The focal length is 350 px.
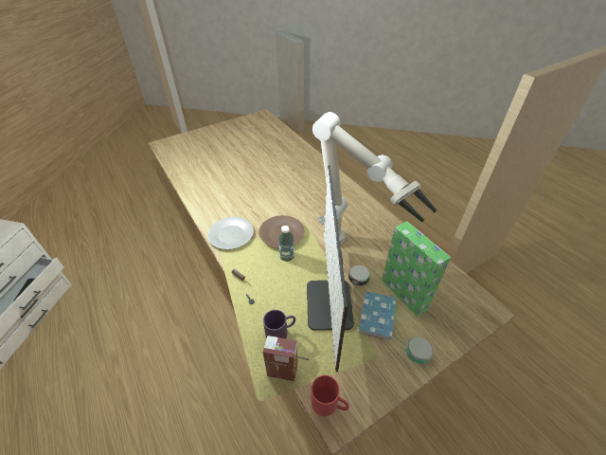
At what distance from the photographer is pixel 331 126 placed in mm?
1202

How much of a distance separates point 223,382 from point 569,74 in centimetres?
213.8

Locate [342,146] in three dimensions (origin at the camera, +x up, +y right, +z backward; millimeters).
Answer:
(291, 141, -1258)

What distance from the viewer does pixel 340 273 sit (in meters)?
0.908

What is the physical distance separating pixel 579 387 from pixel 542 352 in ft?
0.709

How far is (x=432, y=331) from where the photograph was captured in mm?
1267

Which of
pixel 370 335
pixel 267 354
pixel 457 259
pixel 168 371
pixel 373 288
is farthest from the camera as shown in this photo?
pixel 457 259

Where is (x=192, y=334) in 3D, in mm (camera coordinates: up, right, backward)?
(-627, -649, -2057)

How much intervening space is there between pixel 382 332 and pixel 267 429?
883 millimetres

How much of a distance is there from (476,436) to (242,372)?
1.196 metres

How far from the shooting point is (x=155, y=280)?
2340 millimetres

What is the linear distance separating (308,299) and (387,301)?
0.304 metres

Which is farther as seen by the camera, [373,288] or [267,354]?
[373,288]

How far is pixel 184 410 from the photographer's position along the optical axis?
1.758 metres

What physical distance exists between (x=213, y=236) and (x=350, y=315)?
71.7cm

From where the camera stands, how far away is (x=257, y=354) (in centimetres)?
120.8

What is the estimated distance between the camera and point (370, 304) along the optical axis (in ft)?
4.339

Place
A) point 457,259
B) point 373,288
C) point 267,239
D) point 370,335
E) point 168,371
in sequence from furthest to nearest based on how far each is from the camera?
point 457,259 > point 168,371 > point 267,239 > point 373,288 > point 370,335

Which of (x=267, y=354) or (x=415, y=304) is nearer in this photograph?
(x=267, y=354)

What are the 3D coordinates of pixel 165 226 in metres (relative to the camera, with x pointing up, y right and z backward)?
(0.011, -1.067, -2.709)

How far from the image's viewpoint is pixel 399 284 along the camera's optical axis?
1330 mm

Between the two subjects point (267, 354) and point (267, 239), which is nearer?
point (267, 354)

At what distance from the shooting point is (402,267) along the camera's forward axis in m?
1.266
